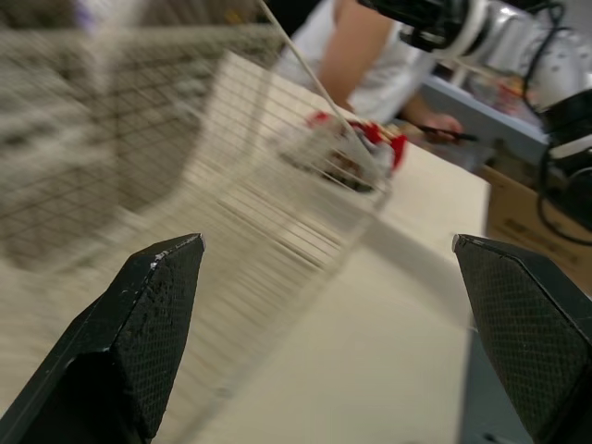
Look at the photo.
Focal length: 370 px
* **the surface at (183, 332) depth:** 0.09 m
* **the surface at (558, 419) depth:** 0.06 m
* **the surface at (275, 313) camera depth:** 0.31 m
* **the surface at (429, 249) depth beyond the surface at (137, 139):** 0.22 m
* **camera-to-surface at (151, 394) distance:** 0.07 m
